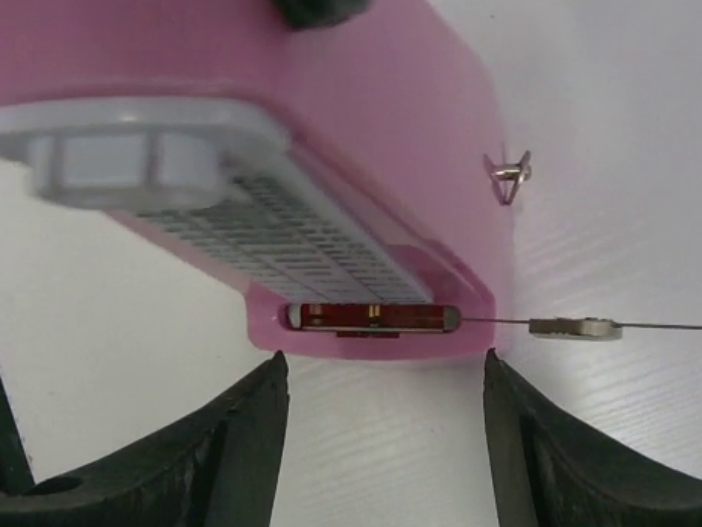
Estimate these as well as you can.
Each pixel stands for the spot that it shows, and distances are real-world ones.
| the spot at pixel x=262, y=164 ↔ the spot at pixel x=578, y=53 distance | 8.2 inches |
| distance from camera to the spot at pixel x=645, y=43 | 9.2 inches |
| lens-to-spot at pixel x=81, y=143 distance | 2.6 inches |
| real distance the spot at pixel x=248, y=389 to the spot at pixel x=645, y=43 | 8.3 inches |
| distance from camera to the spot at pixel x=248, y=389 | 4.9 inches |
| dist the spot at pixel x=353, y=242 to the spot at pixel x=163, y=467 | 1.9 inches |
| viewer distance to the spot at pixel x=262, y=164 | 2.9 inches |
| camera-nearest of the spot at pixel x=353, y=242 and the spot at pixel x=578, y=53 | the spot at pixel x=353, y=242 |
